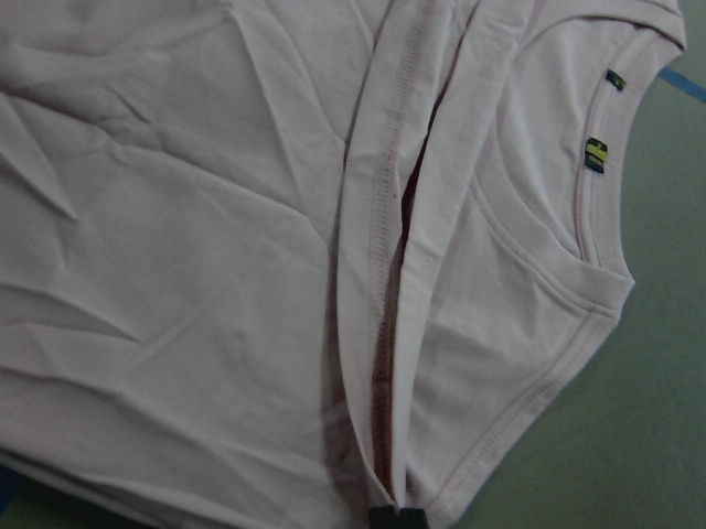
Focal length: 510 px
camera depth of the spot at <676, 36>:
295 mm
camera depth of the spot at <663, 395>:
231 mm
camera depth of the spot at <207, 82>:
207 mm
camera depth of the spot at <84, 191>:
182 mm
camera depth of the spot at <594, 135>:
258 mm
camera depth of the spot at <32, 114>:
184 mm
